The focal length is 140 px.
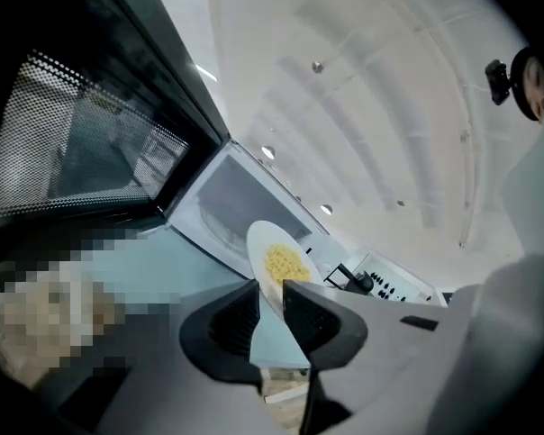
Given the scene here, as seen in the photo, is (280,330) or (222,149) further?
(280,330)

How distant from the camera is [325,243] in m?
0.351

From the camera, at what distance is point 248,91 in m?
3.032

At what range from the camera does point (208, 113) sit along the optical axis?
138 millimetres

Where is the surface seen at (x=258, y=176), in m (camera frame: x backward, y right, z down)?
(-0.287, -0.030, -0.088)

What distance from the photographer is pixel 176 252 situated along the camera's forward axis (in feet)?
0.816

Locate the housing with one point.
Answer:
[416, 370]

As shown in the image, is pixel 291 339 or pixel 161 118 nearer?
pixel 161 118

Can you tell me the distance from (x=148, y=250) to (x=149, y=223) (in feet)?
0.175

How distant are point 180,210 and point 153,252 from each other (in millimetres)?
110

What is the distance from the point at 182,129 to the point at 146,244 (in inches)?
8.29

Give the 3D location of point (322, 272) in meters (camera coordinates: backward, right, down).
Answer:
(-0.335, 0.135, 0.146)

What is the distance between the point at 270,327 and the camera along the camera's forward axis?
0.277 m

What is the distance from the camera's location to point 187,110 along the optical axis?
0.113 meters

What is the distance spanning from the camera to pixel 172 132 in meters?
0.131

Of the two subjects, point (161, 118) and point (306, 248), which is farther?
point (306, 248)

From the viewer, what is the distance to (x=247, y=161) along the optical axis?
274mm

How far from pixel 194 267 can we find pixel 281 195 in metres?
0.249
